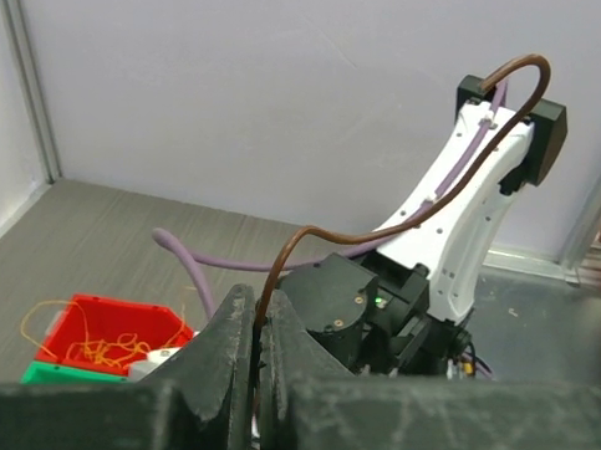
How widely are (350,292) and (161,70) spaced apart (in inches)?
28.04

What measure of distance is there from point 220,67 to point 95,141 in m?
0.323

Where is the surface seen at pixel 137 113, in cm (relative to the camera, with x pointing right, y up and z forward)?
(-30.5, 20.8, 98.6)

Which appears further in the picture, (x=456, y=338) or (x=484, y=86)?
(x=456, y=338)

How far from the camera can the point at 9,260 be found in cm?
89.8

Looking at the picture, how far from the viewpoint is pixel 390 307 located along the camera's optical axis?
0.410 m

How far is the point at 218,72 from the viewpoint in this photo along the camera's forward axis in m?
0.905

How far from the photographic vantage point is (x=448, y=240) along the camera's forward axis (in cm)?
44.5

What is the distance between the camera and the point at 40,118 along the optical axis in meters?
1.016

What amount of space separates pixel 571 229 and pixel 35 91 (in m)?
1.004

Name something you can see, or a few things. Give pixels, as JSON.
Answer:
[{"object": "strand", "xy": [381, 235]}]

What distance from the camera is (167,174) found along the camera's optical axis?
1.058 metres

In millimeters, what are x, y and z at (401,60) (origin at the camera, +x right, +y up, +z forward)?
(152, 253, 839)

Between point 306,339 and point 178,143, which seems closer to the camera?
point 306,339

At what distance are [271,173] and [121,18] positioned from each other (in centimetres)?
37.2

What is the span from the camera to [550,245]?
991 mm

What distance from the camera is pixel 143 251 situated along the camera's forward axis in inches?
37.17

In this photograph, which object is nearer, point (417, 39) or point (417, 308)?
point (417, 308)
